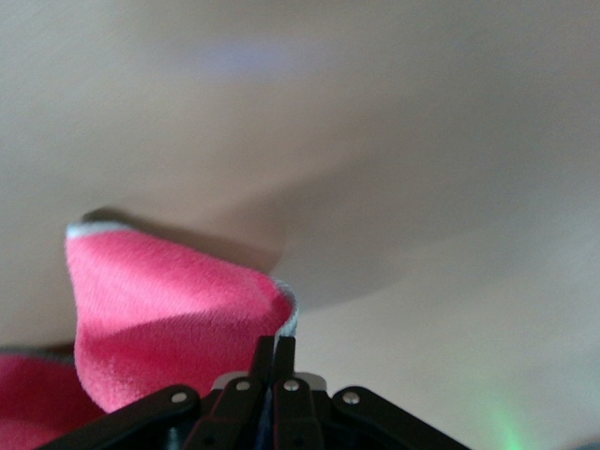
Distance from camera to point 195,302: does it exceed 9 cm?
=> Yes
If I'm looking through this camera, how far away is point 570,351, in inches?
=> 11.7 in
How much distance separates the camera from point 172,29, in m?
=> 0.128 m
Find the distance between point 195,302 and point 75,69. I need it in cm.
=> 10.6 cm
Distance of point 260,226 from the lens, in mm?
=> 181 mm
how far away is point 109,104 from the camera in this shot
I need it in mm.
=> 139 mm
